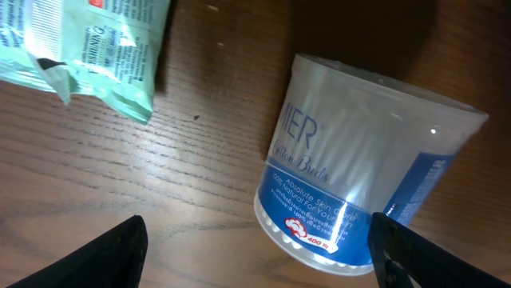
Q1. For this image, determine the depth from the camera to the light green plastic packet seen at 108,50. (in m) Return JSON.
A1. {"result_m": 0.117}

